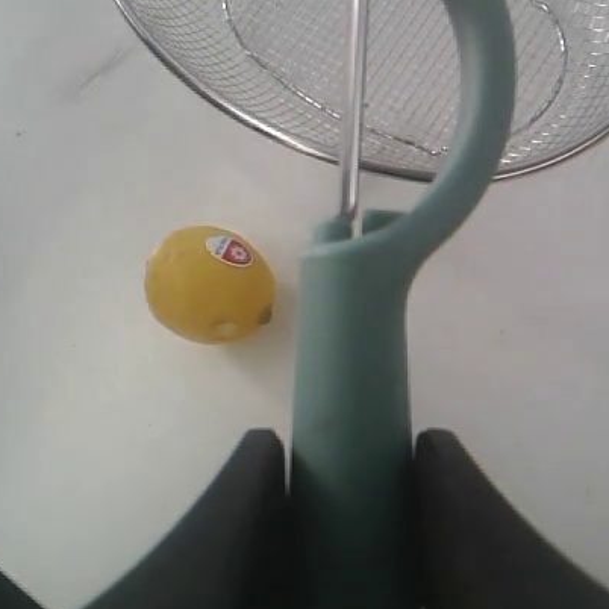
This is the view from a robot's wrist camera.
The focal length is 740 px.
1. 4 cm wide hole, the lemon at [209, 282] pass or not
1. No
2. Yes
1
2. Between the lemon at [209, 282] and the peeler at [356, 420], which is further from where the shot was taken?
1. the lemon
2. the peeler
1
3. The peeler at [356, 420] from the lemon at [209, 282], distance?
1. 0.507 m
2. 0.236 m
2
